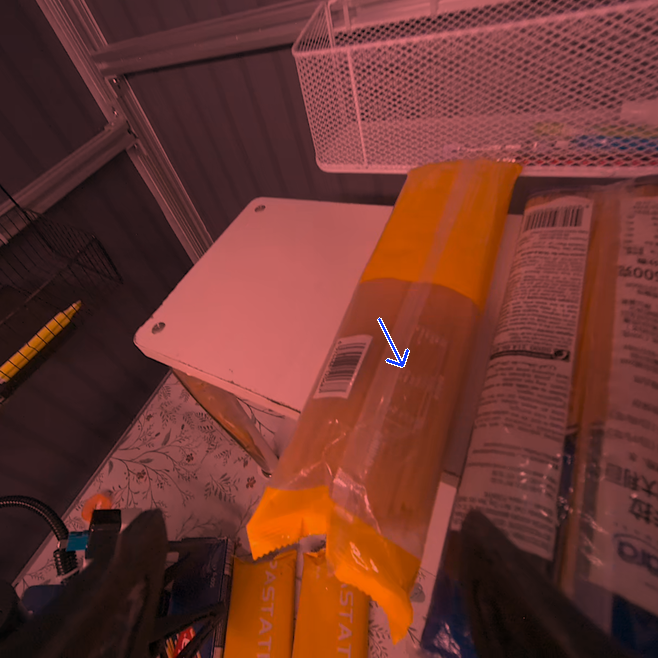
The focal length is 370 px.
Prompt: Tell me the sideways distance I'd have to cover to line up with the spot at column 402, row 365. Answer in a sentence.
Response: Measured sideways from the fingers, the position of the spot at column 402, row 365 is 49 mm right.

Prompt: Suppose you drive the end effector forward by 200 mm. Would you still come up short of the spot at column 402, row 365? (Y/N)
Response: N

